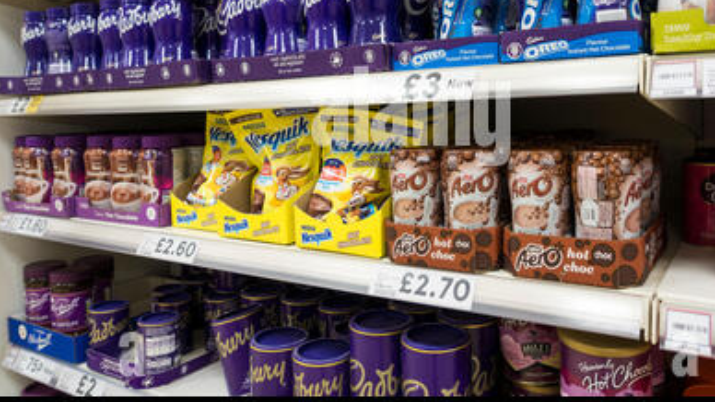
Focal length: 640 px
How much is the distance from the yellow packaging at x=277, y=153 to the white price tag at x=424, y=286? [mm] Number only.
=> 335
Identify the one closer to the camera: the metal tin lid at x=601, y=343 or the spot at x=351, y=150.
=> metal tin lid at x=601, y=343
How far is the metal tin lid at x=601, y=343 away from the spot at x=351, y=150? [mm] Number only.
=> 402
